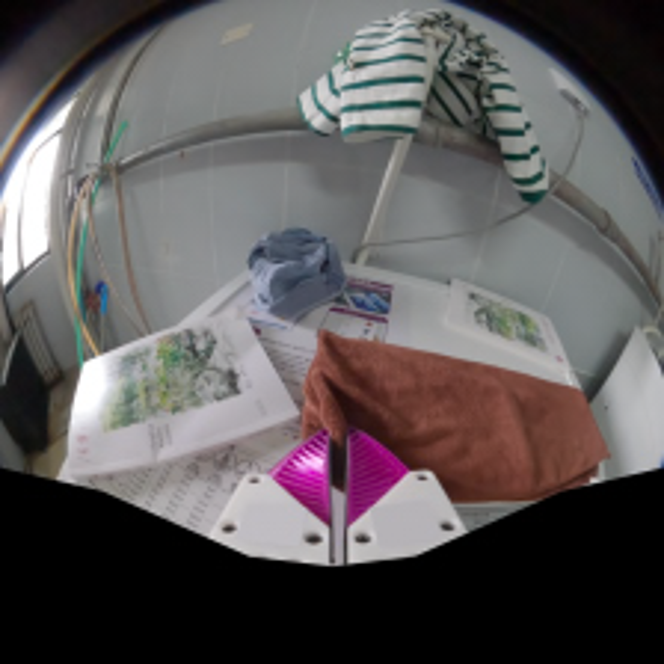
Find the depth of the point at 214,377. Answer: 220 mm.
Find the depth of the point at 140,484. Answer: 128 mm.
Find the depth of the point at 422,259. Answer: 465 mm.
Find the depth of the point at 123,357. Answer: 219 mm.
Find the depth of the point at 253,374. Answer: 229 mm.
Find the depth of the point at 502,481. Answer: 145 mm.
